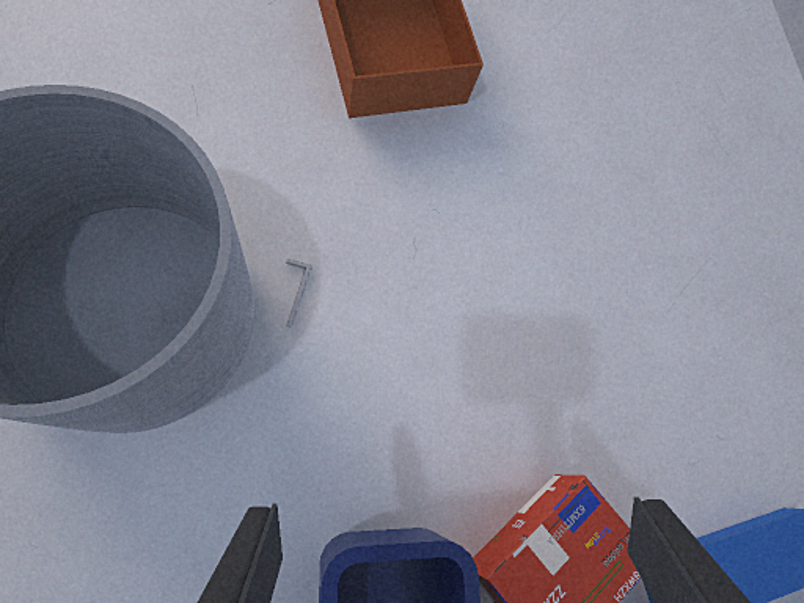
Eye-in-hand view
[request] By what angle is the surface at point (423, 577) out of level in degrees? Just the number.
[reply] 0
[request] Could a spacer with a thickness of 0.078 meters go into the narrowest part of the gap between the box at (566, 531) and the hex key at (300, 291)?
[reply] Yes.
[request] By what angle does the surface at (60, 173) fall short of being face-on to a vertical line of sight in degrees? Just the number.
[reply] 90
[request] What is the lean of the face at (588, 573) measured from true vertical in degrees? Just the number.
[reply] 90
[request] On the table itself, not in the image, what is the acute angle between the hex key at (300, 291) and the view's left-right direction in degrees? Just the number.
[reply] 76
